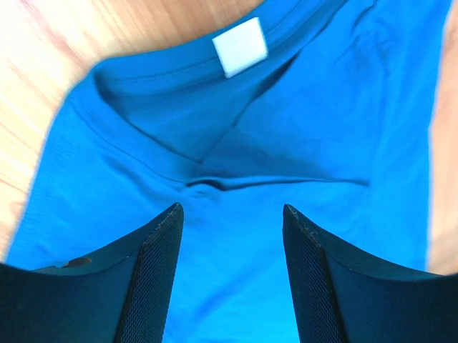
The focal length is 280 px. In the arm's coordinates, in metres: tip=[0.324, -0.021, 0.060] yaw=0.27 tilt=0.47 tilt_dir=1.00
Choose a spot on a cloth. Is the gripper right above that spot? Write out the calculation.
Cloth: pixel (318, 130)
Spot straight below the gripper: (207, 167)
Error right in the image ~ 0.082 m
Error up in the image ~ 0.017 m
Image right, in the arm's axes = (cos(yaw), sin(yaw)) = (cos(0.27), sin(0.27)) = (0.964, 0.267)
Image up, in the arm's axes = (-sin(yaw), cos(yaw)) = (-0.267, 0.964)
Move = error right * image right + error up * image up = 0.082 * (0.964, 0.267) + 0.017 * (-0.267, 0.964) = (0.075, 0.038) m
New position = tip + move = (0.324, -0.021) + (0.075, 0.038) = (0.399, 0.017) m
Length of the move = sqrt(0.075**2 + 0.038**2) = 0.084 m
Lined up (within 0.02 m)? 0.084 >= 0.02, so no
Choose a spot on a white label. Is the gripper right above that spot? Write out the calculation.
White label: pixel (240, 46)
Spot straight below the gripper: (207, 167)
Error right in the image ~ 0.021 m
Error up in the image ~ 0.075 m
Image right, in the arm's axes = (cos(yaw), sin(yaw)) = (cos(0.27), sin(0.27)) = (0.964, 0.267)
Image up, in the arm's axes = (-sin(yaw), cos(yaw)) = (-0.267, 0.964)
Move = error right * image right + error up * image up = 0.021 * (0.964, 0.267) + 0.075 * (-0.267, 0.964) = (0.000, 0.078) m
New position = tip + move = (0.324, -0.021) + (0.000, 0.078) = (0.324, 0.057) m
Length of the move = sqrt(0.000**2 + 0.078**2) = 0.078 m
Lined up (within 0.02 m)? 0.078 >= 0.02, so no
